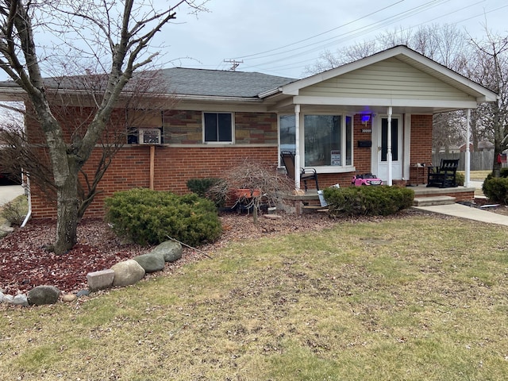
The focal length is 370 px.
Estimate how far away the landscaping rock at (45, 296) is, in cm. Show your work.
Edges: (27, 297), (60, 293)
Real size ~ 35.4 cm
Size in the image = sqrt((60 - 27)**2 + (297 - 293)**2) = 33 px
Depth = focal length * real size / size in the image = 370 * 35.4 / 33 = 396.9 cm
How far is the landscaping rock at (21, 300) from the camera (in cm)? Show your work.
Edges: (11, 302), (28, 302)
Real size ~ 17.5 cm
Size in the image = 28 - 11 = 17 px
Depth = focal length * real size / size in the image = 370 * 17.5 / 17 = 380.9 cm
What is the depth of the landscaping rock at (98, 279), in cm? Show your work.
Edges: (86, 283), (114, 277)
Real size ~ 32.1 cm
Size in the image = sqrt((114 - 86)**2 + (283 - 277)**2) = 29 px
Depth = focal length * real size / size in the image = 370 * 32.1 / 29 = 409.6 cm
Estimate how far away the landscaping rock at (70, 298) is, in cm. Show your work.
Edges: (61, 297), (77, 297)
Real size ~ 17.1 cm
Size in the image = 77 - 61 = 16 px
Depth = focal length * real size / size in the image = 370 * 17.1 / 16 = 395.4 cm
